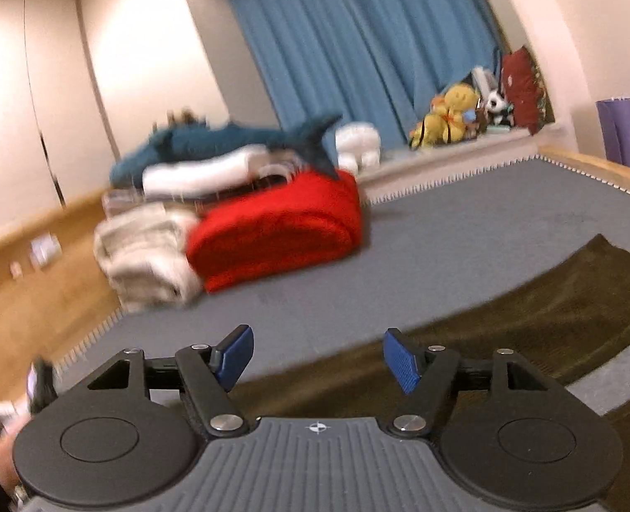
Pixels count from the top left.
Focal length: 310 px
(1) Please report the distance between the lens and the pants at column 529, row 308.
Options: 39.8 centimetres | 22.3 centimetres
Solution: 39.8 centimetres
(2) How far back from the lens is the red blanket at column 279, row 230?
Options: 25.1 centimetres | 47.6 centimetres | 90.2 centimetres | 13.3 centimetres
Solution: 90.2 centimetres
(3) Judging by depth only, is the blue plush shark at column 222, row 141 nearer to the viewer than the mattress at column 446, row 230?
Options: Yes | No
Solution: No
